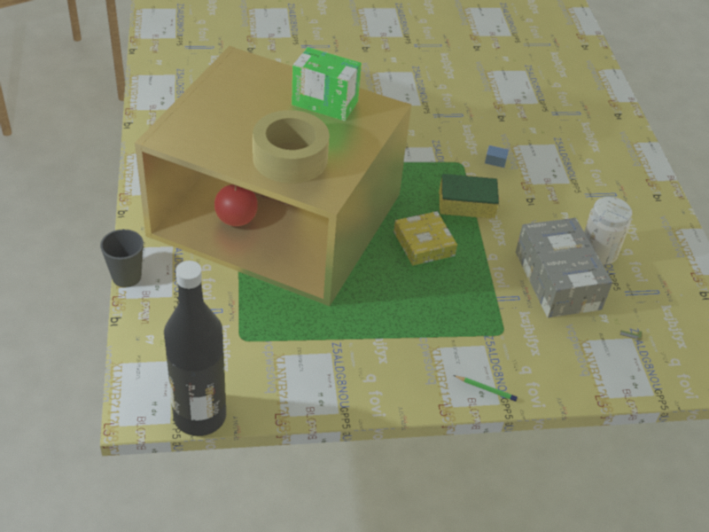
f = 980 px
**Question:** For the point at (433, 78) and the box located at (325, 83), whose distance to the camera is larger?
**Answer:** the point at (433, 78)

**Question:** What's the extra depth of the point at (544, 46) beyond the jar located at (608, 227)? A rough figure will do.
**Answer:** 0.5 m

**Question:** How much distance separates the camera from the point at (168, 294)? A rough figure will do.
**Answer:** 1.6 m

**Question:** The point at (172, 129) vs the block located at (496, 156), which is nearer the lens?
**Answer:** the point at (172, 129)

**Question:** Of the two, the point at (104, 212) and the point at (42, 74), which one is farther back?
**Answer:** the point at (42, 74)

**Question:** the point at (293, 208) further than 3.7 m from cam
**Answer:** no

